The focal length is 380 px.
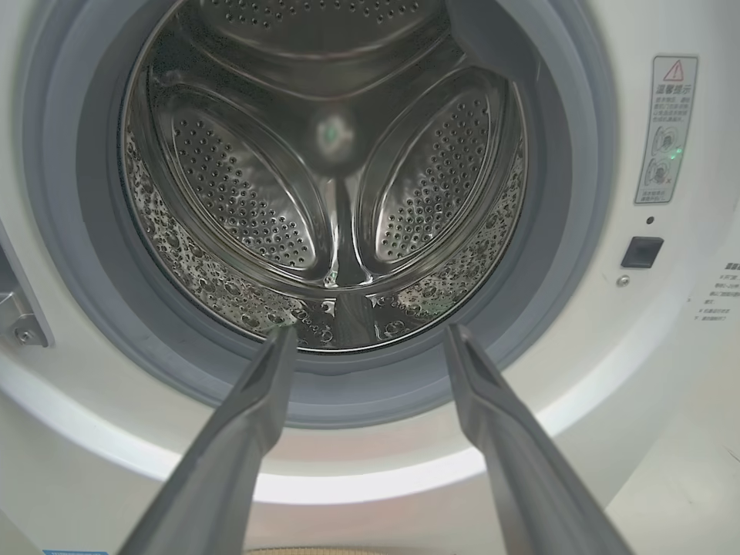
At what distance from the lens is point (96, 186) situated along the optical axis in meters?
0.22

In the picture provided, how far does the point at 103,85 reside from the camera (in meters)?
0.19

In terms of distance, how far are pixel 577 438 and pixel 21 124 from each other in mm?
428

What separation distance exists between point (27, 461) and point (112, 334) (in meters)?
0.15

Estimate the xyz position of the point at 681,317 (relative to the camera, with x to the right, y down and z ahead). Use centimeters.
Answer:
(21.7, 2.8, 25.8)

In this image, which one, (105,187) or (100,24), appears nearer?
(100,24)

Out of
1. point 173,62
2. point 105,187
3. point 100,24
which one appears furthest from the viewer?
point 173,62

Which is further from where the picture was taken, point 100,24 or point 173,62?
point 173,62

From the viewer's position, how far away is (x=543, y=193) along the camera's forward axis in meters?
0.24

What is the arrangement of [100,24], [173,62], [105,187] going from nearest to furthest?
1. [100,24]
2. [105,187]
3. [173,62]

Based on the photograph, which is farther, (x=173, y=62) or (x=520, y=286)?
(x=173, y=62)

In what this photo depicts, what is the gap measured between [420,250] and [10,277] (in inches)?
19.67

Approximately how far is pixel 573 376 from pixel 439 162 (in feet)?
1.19

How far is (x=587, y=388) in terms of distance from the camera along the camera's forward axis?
0.948 feet

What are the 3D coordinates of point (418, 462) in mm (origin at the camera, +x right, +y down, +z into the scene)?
(43, 166, 330)

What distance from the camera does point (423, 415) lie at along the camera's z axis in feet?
0.98

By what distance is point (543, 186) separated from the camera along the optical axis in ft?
0.78

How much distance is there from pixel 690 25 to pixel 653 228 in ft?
0.36

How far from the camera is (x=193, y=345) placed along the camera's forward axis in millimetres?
261

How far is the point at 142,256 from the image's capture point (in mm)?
272

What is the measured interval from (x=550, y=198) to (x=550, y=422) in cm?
18.3

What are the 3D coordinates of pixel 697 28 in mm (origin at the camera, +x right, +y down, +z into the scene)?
(159, -122, 181)

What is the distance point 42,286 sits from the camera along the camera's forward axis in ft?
0.73
